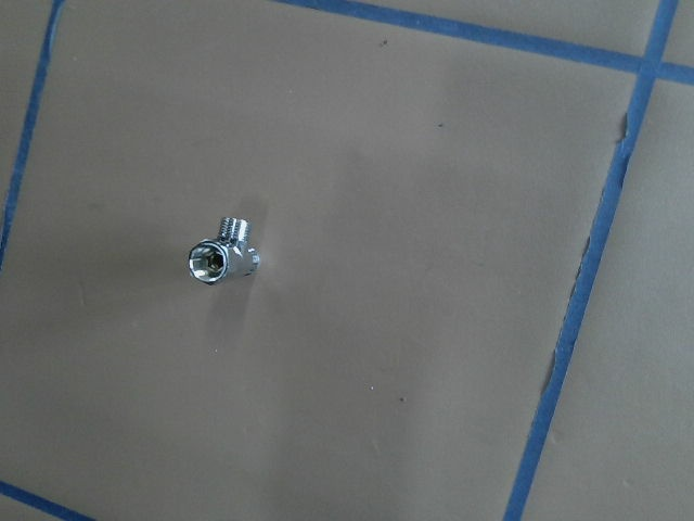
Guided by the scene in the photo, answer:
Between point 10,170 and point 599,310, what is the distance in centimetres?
41.9

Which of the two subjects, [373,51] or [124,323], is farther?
[124,323]

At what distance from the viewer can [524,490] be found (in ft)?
1.016

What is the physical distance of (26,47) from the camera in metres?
0.368

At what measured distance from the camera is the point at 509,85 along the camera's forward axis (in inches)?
12.10

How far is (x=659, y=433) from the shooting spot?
0.969 ft

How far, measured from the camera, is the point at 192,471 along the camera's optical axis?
34.9cm

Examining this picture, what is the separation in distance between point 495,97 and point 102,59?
0.896ft

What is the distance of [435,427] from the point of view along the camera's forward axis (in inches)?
12.55

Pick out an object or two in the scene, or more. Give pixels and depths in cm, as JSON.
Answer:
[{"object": "threaded stub", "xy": [233, 227], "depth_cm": 30.6}, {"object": "valve", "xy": [222, 258], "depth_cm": 30.2}]

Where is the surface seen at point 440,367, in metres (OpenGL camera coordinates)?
(0.058, -0.069, -0.317)

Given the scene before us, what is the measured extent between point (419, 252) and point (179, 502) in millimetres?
241

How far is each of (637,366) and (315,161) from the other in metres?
0.234

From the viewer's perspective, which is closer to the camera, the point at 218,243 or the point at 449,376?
the point at 218,243

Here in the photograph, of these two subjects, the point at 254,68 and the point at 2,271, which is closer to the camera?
the point at 254,68

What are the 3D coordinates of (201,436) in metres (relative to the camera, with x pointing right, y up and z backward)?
(-0.102, -0.123, -0.348)

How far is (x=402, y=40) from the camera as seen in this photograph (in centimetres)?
31.8

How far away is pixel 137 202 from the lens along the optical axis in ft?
1.160
